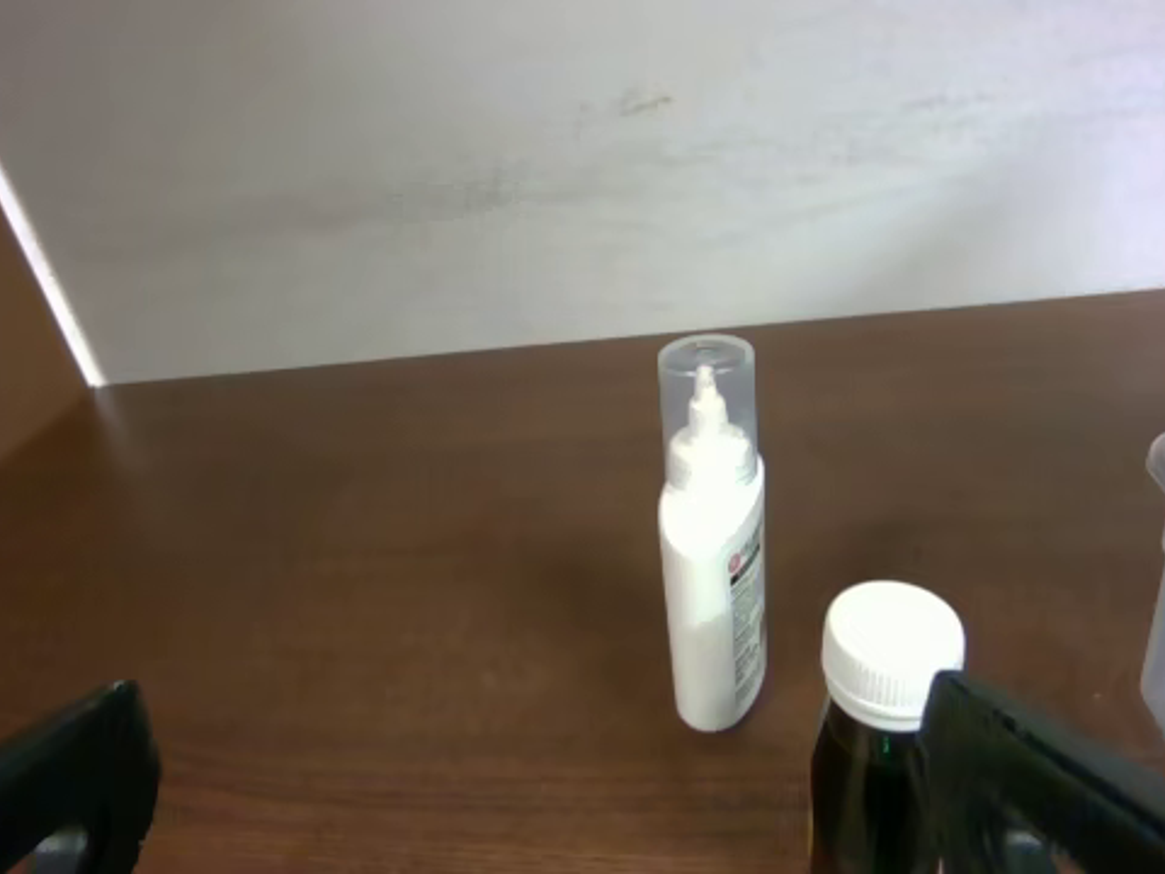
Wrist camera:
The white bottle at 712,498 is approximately 3 cm in width.
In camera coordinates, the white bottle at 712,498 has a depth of 25 cm.
